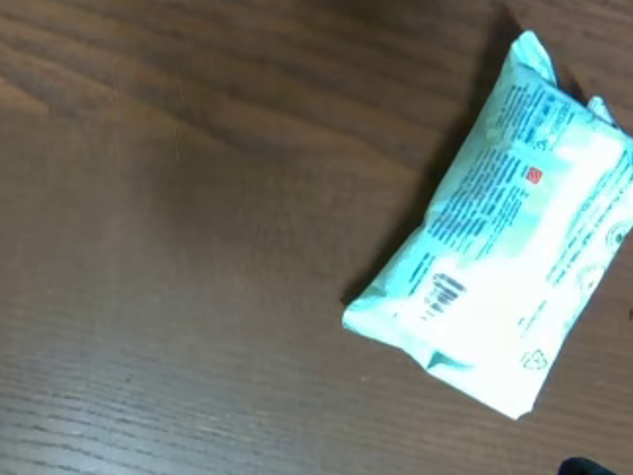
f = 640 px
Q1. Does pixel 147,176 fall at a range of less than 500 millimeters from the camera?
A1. yes

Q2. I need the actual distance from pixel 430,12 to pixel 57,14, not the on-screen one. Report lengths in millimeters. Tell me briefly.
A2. Around 156 millimeters.

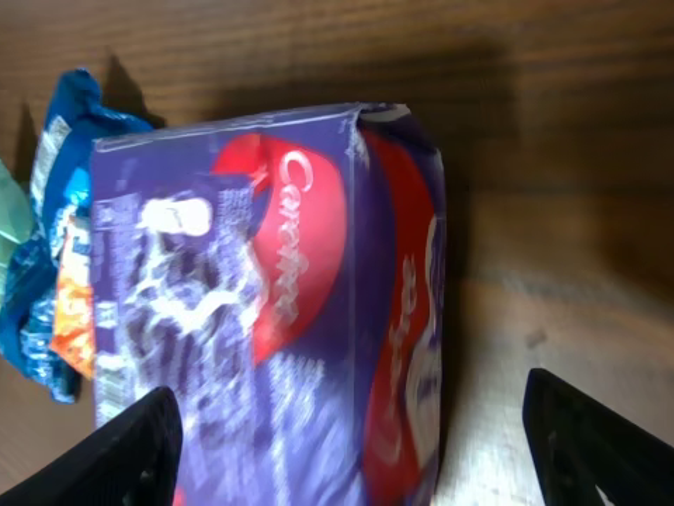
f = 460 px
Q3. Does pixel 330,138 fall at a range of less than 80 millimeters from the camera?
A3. no

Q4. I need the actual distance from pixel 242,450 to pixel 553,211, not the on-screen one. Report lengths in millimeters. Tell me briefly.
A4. Around 109 millimeters.

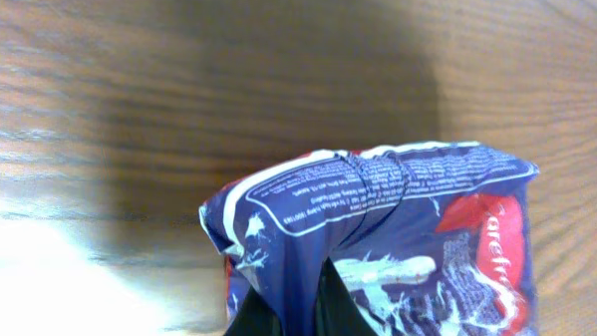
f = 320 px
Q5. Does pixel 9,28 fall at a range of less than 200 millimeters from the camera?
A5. yes

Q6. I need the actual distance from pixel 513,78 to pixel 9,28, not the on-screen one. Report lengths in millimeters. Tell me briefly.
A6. Around 242 millimeters.

